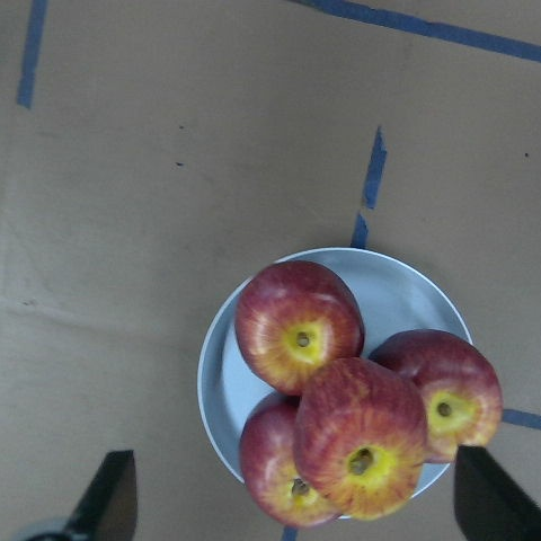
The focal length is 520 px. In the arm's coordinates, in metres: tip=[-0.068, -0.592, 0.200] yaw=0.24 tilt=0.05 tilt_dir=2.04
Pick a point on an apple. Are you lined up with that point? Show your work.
Apple: at (298, 318)
Going straight down, the gripper lands at: (280, 367)
Offset right in the picture ~ 0.010 m
Offset up in the picture ~ 0.027 m
Picture right, in the arm's axes = (cos(yaw), sin(yaw)) = (cos(0.24), sin(0.24)) = (0.971, 0.238)
Picture up, in the arm's axes = (-sin(yaw), cos(yaw)) = (-0.238, 0.971)
Move = offset right * picture right + offset up * picture up = 0.010 * (0.971, 0.238) + 0.027 * (-0.238, 0.971) = (0.003, 0.029) m
Target = tip + move = (-0.068, -0.592) + (0.003, 0.029) = (-0.065, -0.563) m
Distance to move = sqrt(0.003**2 + 0.029**2) = 0.029 m
Lined up (within 0.02 m)? 0.029 >= 0.02, so no
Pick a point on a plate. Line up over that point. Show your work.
Plate: at (398, 299)
Going straight down, the gripper lands at: (280, 367)
Offset right in the picture ~ 0.078 m
Offset up in the picture ~ 0.030 m
Picture right, in the arm's axes = (cos(yaw), sin(yaw)) = (cos(0.24), sin(0.24)) = (0.971, 0.238)
Picture up, in the arm's axes = (-sin(yaw), cos(yaw)) = (-0.238, 0.971)
Move = offset right * picture right + offset up * picture up = 0.078 * (0.971, 0.238) + 0.030 * (-0.238, 0.971) = (0.069, 0.048) m
Target = tip + move = (-0.068, -0.592) + (0.069, 0.048) = (0.001, -0.544) m
Distance to move = sqrt(0.069**2 + 0.048**2) = 0.084 m
Lined up to begin with (within 0.02 m)? 0.084 >= 0.02, so no
